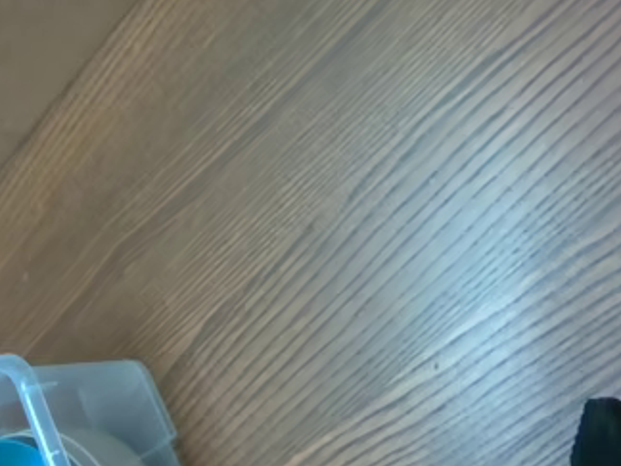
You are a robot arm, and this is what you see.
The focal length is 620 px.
How far should the end effector advance along its axis to be level with the container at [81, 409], in centimetres?
28.2
What's the lateral misalignment of the container relative to the jaws, in centimetres?
left: 14.2
